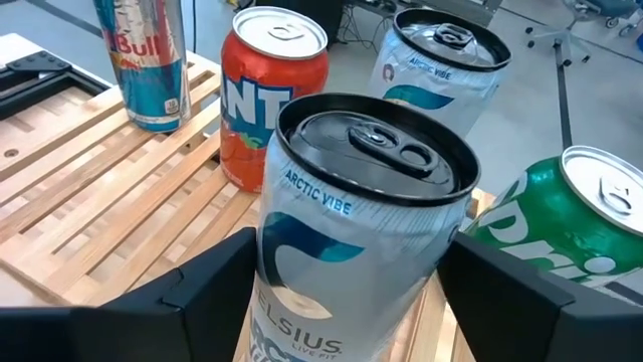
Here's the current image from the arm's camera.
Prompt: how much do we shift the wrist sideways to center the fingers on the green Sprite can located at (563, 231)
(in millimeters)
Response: Close to 102 millimeters right.

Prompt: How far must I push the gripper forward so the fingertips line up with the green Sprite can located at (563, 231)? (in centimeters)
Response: 3.8 centimeters.

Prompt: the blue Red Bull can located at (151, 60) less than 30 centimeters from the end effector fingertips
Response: Yes

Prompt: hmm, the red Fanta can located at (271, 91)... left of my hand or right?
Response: Pretty sure it's left.

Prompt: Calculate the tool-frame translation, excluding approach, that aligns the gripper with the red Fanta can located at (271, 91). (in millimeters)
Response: To center the red Fanta can located at (271, 91) on the tool axis, the gripper moves 37 millimeters left and 41 millimeters up.

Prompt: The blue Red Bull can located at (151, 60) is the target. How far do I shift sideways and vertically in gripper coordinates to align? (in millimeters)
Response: Move the gripper 129 millimeters left and 57 millimeters up.

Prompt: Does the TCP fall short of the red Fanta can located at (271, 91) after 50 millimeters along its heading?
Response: Yes

